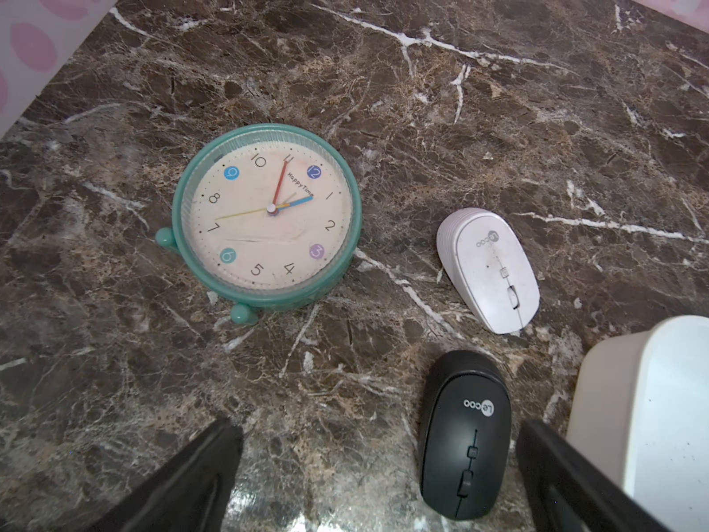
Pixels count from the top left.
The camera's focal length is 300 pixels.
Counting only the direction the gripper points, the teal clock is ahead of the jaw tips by 5.1 inches.
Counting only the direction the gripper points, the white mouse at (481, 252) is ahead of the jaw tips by 5.5 inches.
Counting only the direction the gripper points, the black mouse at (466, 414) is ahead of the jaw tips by 2.6 inches.
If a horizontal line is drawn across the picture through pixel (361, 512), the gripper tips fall above it.
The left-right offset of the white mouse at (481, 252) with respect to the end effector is 3.0 inches right.
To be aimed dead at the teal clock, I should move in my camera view up.
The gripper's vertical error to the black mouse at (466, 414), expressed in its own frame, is 3.0 inches down.
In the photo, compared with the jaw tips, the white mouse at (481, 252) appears higher.
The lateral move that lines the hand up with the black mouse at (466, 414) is 2.2 inches right.
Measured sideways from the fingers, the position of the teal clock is 3.1 inches left.
